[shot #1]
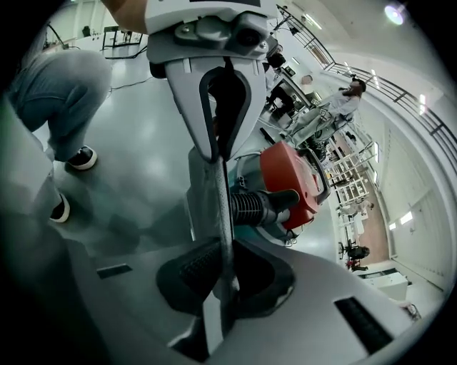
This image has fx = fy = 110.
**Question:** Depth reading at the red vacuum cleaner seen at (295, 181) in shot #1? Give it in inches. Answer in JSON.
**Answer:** {"result_in": 6.4}

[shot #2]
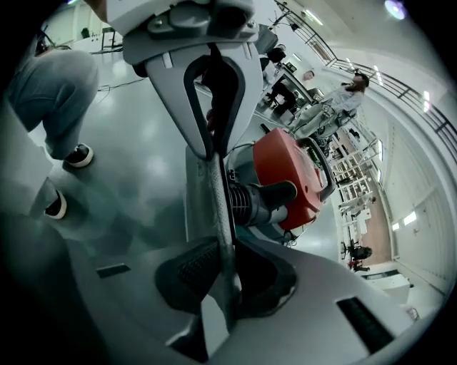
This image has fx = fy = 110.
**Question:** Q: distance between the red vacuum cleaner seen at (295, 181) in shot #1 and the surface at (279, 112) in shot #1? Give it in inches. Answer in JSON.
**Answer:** {"result_in": 112.0}

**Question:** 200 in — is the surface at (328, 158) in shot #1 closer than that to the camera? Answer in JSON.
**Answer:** {"result": true}

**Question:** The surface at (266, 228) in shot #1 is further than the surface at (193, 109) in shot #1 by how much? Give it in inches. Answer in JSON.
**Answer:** {"result_in": 4.3}

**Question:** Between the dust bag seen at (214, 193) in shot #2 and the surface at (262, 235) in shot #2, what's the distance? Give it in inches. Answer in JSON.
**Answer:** {"result_in": 5.2}

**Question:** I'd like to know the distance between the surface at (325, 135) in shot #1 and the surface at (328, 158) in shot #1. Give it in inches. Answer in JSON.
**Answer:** {"result_in": 39.0}

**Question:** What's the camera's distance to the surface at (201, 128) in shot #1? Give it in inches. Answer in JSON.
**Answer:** {"result_in": 3.7}

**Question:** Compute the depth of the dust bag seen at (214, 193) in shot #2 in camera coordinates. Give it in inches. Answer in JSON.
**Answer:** {"result_in": 4.0}

